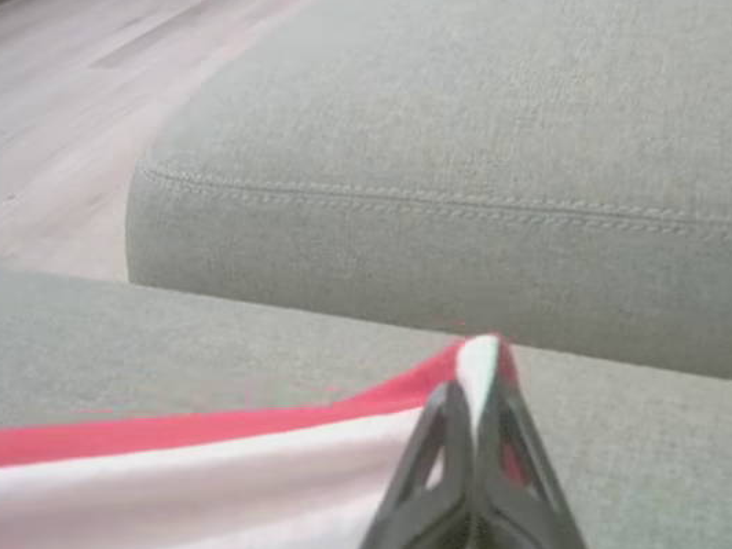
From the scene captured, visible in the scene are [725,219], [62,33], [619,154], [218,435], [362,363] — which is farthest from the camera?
[62,33]

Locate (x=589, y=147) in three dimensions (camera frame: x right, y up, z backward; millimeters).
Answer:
(105, 60, -315)

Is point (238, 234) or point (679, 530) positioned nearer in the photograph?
point (679, 530)

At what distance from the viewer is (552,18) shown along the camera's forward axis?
0.400m

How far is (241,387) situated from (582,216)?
0.180 meters

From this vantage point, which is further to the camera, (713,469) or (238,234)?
(238,234)

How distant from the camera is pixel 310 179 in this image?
1.202ft

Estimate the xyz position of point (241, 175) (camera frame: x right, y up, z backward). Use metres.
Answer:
(-0.065, 0.052, -0.384)

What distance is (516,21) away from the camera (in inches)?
16.02

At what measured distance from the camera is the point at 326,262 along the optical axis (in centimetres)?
36.1

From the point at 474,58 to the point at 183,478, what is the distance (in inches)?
11.72

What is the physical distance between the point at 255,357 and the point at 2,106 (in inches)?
63.16

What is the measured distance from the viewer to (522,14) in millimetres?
414

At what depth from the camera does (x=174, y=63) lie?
1.630 metres

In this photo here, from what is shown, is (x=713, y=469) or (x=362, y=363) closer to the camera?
(x=713, y=469)

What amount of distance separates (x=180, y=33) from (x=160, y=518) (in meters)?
1.798

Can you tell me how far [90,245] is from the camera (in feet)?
3.420

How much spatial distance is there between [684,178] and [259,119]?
0.231 meters

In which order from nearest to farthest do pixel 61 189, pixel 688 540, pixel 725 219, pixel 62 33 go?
pixel 688 540
pixel 725 219
pixel 61 189
pixel 62 33

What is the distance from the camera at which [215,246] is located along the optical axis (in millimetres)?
391

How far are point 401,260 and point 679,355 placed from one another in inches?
5.54

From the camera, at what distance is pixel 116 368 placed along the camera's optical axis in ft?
0.698

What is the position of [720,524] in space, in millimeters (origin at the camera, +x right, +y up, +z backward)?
(73, -51, -127)
